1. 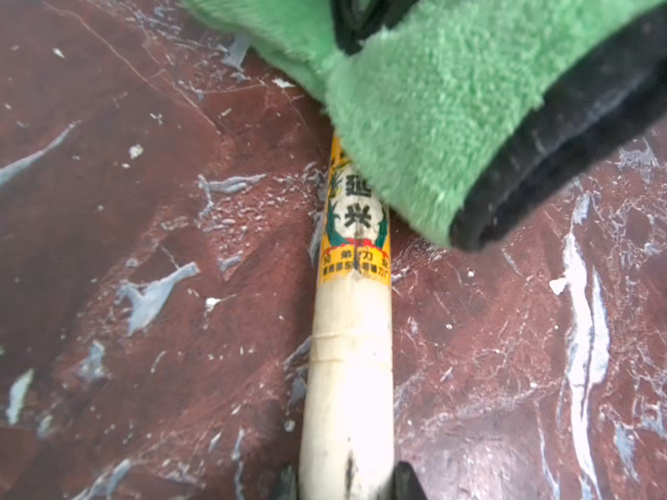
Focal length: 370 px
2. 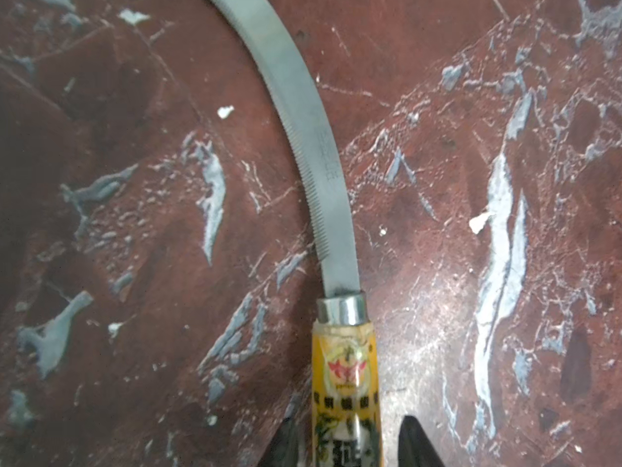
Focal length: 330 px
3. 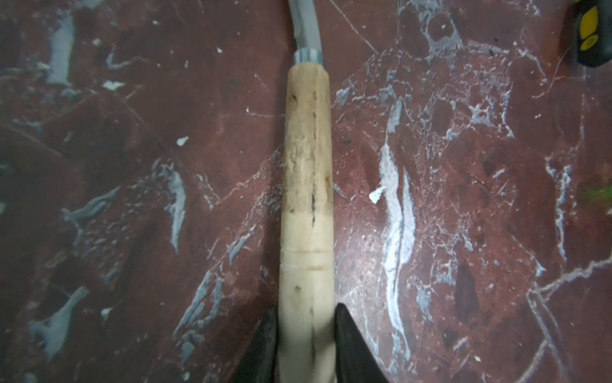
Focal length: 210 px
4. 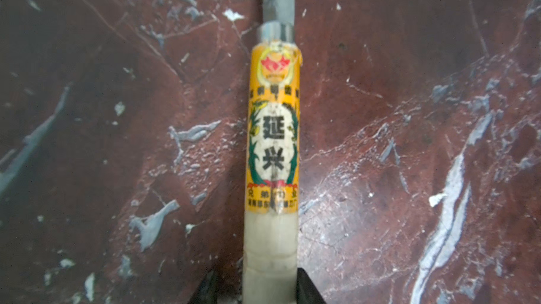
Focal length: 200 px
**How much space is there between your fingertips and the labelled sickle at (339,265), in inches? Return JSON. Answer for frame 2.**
{"result_in": 1.8}

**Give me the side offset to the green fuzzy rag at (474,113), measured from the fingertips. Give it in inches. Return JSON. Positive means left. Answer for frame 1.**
{"left_in": -1.2}

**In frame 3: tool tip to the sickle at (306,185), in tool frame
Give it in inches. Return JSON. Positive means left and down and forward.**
{"left_in": 0.0, "down_in": -1.9, "forward_in": 0.8}

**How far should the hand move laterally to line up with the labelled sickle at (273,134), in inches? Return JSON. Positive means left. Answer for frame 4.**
{"left_in": -0.3}

